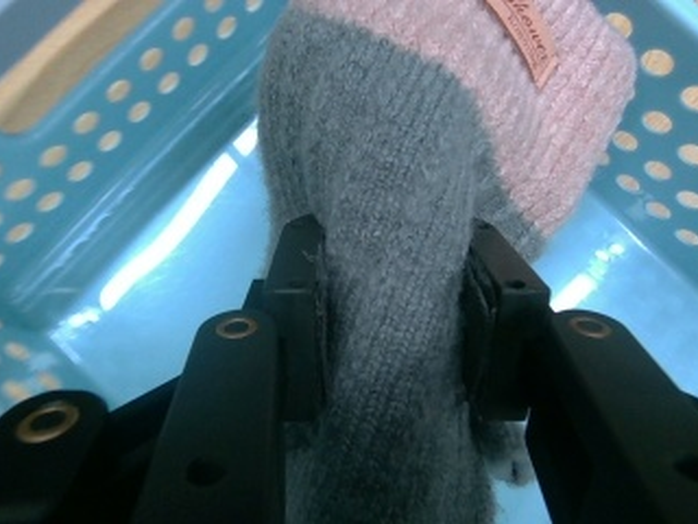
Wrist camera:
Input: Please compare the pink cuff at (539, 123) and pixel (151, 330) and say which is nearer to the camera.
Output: The pink cuff at (539, 123).
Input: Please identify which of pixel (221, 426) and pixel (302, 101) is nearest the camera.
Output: Pixel (221, 426).
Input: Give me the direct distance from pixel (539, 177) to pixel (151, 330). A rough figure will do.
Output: Approx. 153 mm.
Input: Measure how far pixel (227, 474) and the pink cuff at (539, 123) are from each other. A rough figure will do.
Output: Approx. 98 mm.
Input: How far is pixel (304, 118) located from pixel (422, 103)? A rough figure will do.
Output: Approx. 25 mm.
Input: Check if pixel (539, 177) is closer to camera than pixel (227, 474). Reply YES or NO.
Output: NO.
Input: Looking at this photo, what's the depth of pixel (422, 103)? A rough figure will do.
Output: Approx. 91 mm.
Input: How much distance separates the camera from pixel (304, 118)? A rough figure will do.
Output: Approx. 100 mm.
